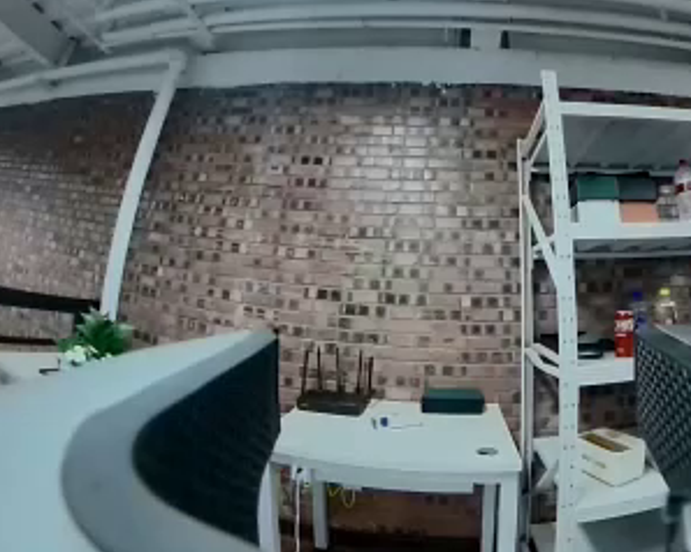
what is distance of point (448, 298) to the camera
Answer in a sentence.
It's about 1.54 m away.

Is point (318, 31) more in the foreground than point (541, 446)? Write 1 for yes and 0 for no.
0

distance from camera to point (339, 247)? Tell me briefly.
1.70 m or so.

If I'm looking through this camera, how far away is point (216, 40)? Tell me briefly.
2.10 m, roughly.

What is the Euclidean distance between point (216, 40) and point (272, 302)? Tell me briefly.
Roughly 1.77 m.

